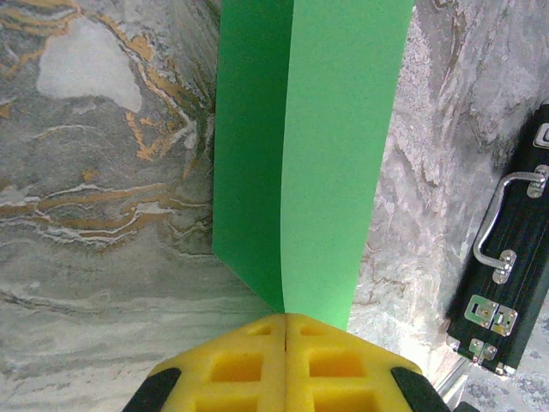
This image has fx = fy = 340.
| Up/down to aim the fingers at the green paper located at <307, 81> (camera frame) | up |
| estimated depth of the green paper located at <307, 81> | 81 millimetres |
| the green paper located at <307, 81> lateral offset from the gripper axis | 5 millimetres to the right |
